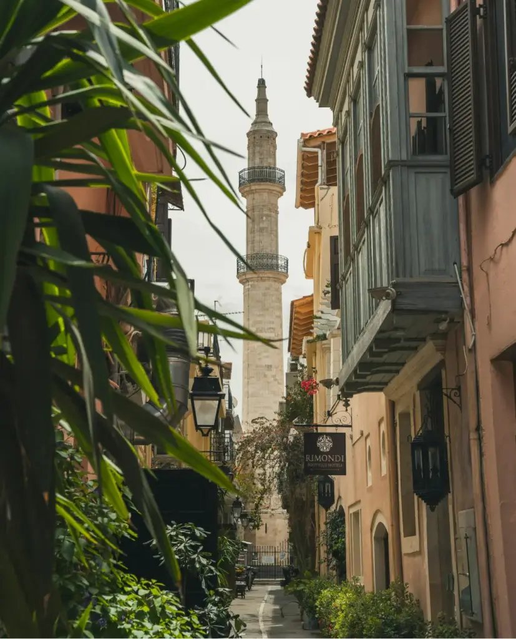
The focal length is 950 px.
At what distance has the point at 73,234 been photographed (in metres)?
2.26

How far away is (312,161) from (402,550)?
1528 cm

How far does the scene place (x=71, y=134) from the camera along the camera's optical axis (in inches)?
96.7

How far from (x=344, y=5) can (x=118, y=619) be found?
8.62m

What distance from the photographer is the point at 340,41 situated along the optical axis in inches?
504

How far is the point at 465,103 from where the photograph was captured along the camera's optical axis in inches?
338

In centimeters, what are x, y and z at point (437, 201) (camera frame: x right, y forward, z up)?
(172, 918, 113)

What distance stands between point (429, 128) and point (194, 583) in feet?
16.9

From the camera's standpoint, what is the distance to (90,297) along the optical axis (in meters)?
2.17

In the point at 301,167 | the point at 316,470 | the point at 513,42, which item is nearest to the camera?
the point at 513,42

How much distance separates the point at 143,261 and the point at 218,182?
44.7ft

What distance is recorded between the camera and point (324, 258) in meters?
25.4

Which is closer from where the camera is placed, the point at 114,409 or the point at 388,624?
the point at 114,409

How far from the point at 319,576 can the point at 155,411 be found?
1365 cm

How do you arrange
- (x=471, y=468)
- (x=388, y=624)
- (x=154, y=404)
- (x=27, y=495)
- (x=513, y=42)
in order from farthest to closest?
(x=388, y=624) > (x=471, y=468) > (x=513, y=42) > (x=154, y=404) > (x=27, y=495)

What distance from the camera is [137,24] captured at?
8.20 feet

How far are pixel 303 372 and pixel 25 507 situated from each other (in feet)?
96.8

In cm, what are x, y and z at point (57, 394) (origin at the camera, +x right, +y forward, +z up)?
(-53, 254, -20)

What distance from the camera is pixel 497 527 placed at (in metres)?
8.01

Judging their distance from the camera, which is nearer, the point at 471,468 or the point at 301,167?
the point at 471,468

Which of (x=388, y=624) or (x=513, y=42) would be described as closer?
(x=513, y=42)

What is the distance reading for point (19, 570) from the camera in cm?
229

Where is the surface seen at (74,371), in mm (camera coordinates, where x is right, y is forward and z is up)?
(-492, 2557, -140)
